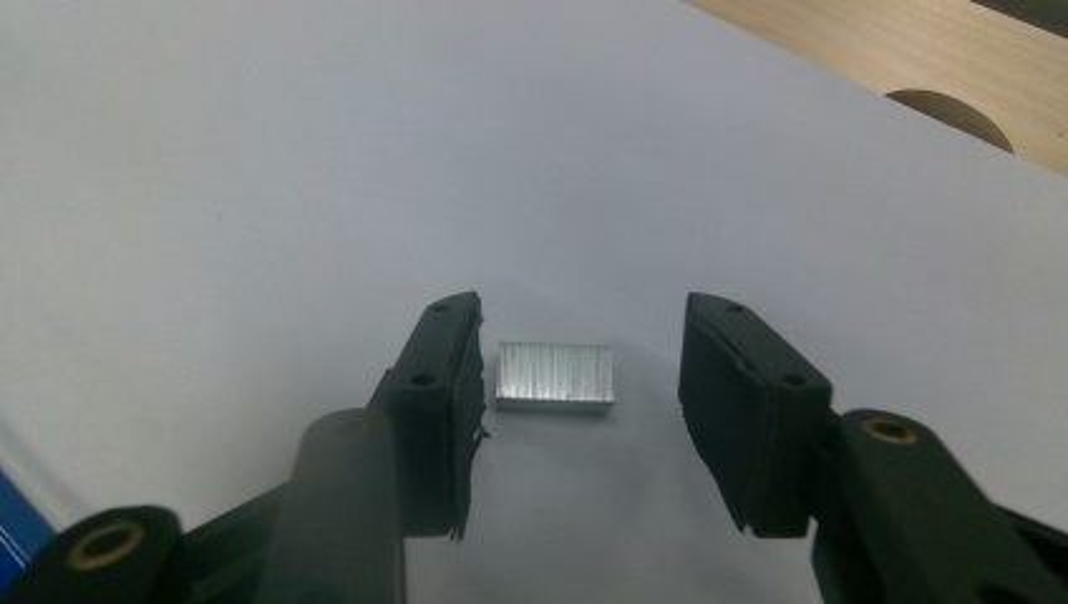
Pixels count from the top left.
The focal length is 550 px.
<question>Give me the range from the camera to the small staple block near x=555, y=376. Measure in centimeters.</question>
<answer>11.2 cm</answer>
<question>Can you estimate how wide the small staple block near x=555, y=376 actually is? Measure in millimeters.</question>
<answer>13 mm</answer>
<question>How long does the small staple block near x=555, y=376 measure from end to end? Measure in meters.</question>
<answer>0.022 m</answer>
